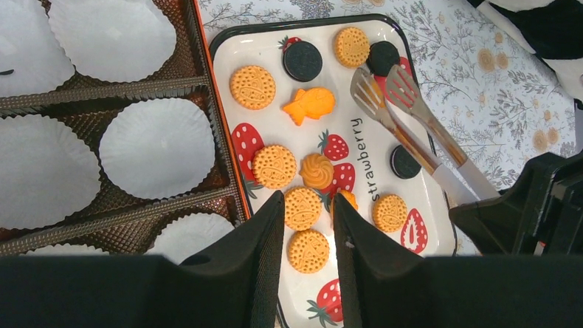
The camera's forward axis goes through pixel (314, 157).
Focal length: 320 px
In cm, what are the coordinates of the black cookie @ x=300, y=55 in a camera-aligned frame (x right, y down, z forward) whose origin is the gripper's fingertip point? (-1.4, -13.7, 21.6)
